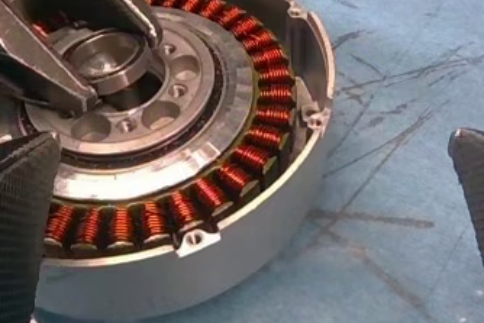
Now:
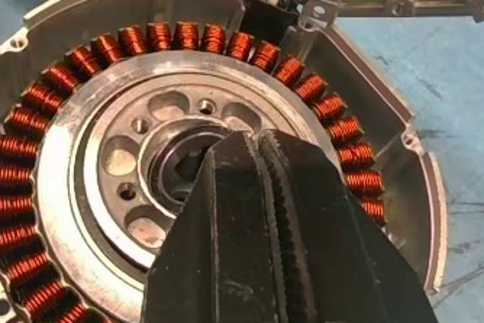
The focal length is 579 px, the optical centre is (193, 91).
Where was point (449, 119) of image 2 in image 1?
[368, 20]
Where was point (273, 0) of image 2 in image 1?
out of view
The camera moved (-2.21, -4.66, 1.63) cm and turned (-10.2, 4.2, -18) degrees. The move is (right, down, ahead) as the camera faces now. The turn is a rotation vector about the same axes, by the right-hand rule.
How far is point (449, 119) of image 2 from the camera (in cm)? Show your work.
In image 1: (368, 20)
Lens distortion: small
With the camera's turn undone = (368, 20) rotated by (10.2, -4.2, 18) degrees = (357, -31)
Parallax in y = -31 − 119 = -150 px
Pixels from centre = -31 − 91 = -122 px
Depth = (focal length × move down − pixels from centre × move ahead) / parallax = (579 × (-4.66) − (-122) × 1.63) / (-150) = (-2698.14 − (-198.86)) / (-150) = -2499.28 / (-150) = 16.7 cm
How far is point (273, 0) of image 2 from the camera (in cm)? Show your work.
In image 1: out of view, so can't triangulate
Estimated depth ≈ 13.2 cm
